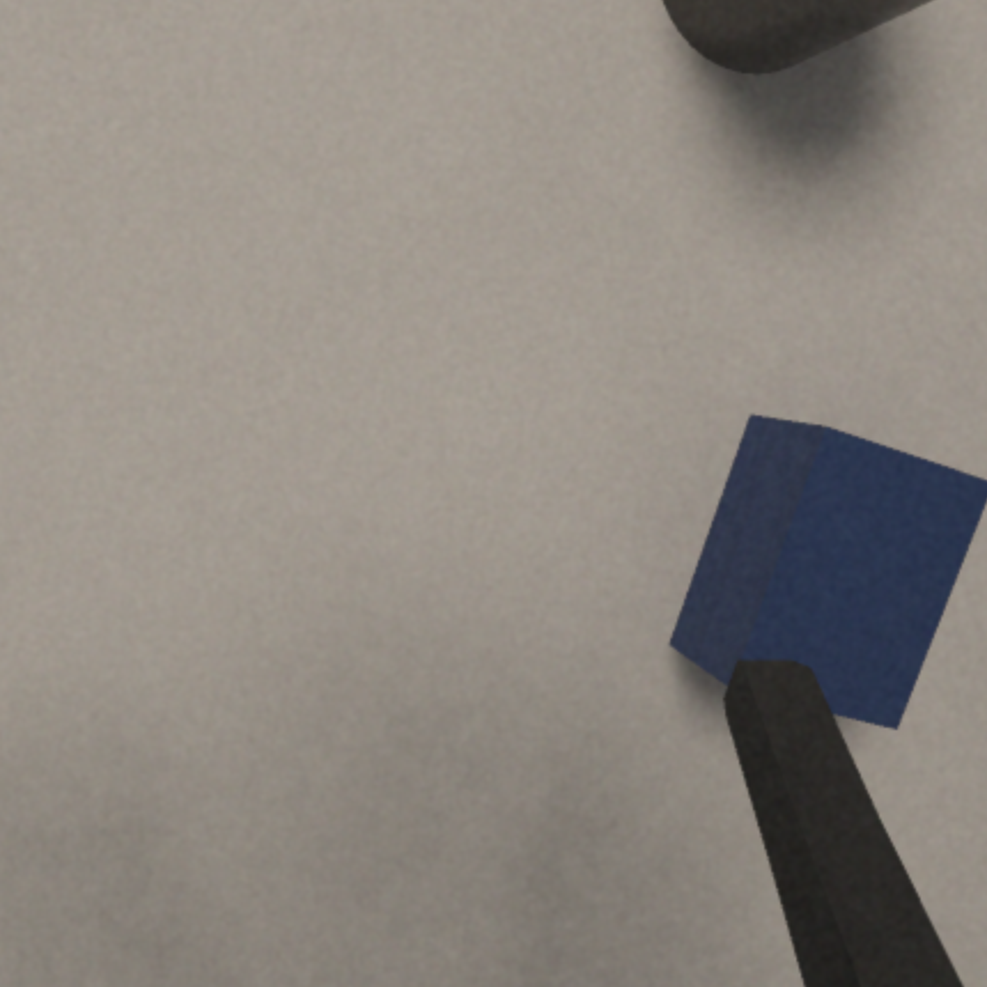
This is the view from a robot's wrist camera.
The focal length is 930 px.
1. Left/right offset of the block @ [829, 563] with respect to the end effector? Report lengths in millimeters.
74 mm right.
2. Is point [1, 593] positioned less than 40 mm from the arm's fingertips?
No.
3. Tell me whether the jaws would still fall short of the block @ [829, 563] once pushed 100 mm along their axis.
No.
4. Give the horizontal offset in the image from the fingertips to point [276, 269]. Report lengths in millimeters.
9 mm left.
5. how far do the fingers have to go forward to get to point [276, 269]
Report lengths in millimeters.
Around 70 mm.
